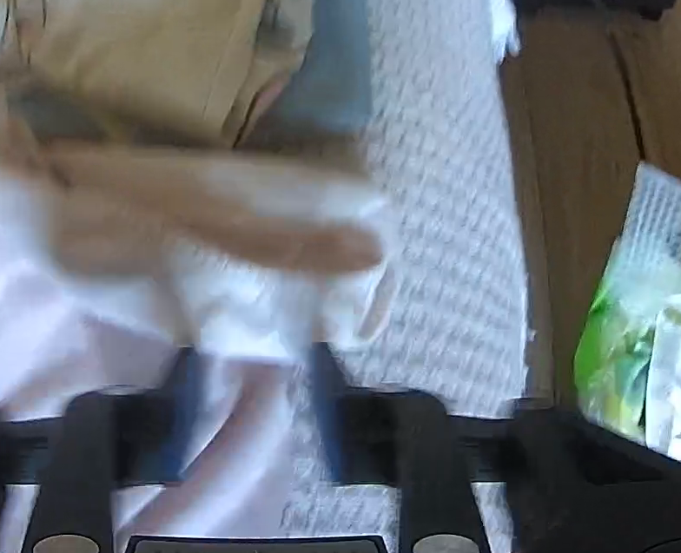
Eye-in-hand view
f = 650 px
Question: Depth to pixel (581, 248), please.
a) 0.63 meters b) 0.40 meters c) 0.26 meters
Answer: a

Question: Depth reading at pixel (568, 251)?
a) 0.63 meters b) 1.07 meters
Answer: a

Question: How far would I have to move to get from pixel (316, 286) to pixel (568, 251) in a straight line?
a) 0.52 meters b) 0.30 meters
Answer: a

Question: Guess how far pixel (162, 497) is from the lens.
a) 0.09 meters b) 0.17 meters
Answer: b

